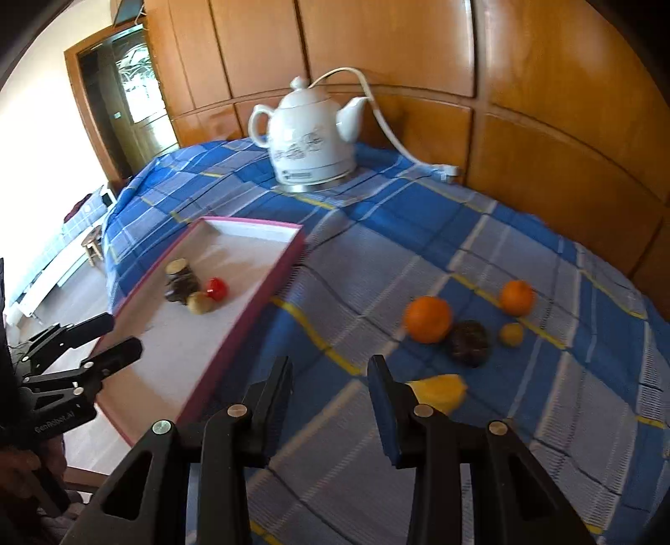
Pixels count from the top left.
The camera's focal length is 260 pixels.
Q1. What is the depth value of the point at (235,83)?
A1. It's roughly 58.5 centimeters from the lens.

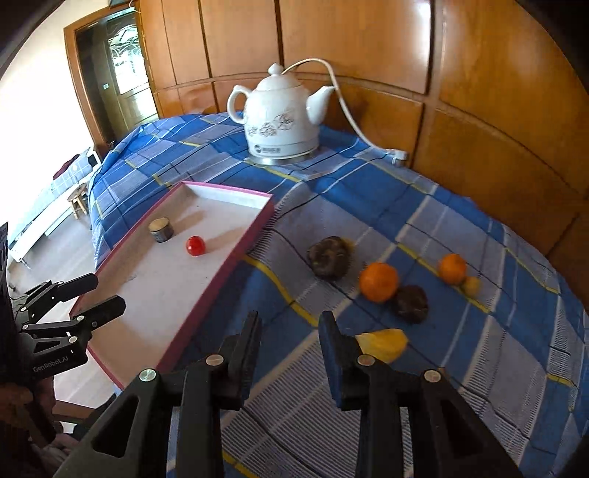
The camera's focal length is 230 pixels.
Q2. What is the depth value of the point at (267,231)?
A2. It's roughly 29.0 centimeters from the lens.

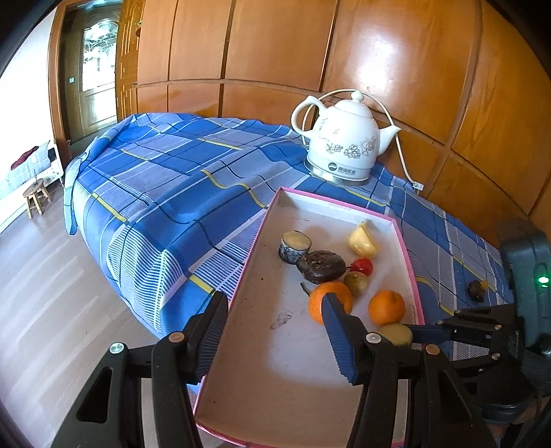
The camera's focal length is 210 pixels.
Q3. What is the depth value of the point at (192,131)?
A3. It's roughly 56.1 centimeters from the lens.

